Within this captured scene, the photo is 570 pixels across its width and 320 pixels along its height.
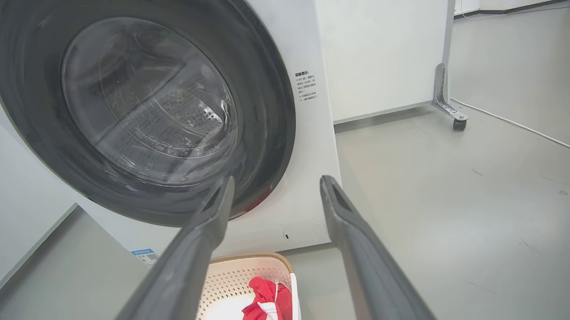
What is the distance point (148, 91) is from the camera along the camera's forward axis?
403 millimetres

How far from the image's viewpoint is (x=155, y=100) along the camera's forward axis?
414 mm

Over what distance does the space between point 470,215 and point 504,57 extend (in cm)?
150.9

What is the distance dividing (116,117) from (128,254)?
654 mm

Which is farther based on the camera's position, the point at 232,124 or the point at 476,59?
the point at 476,59

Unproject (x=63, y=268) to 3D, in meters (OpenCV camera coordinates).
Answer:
(-0.927, 0.384, 0.876)

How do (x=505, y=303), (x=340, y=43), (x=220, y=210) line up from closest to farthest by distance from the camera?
(x=220, y=210), (x=505, y=303), (x=340, y=43)

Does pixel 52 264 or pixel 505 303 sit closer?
pixel 505 303

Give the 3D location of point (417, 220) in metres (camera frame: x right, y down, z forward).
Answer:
(0.383, 0.124, 0.625)

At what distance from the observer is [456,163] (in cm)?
76.1

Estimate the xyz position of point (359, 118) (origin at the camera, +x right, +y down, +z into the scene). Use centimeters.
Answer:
(35.9, -28.5, 104.6)

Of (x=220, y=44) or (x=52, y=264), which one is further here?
(x=52, y=264)

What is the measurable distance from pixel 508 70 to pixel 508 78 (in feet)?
0.427

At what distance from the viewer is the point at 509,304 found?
40.7 centimetres

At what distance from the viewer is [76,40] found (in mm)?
311

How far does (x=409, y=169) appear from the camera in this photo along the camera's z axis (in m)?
0.803

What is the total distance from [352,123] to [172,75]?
1.038m

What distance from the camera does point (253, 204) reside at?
470 mm

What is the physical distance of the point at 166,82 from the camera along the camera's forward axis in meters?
0.393

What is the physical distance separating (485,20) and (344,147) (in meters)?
2.791

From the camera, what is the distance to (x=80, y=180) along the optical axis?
44.1 cm

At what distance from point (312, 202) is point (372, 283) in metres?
0.457

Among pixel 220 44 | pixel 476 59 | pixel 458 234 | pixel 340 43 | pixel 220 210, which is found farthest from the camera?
pixel 476 59
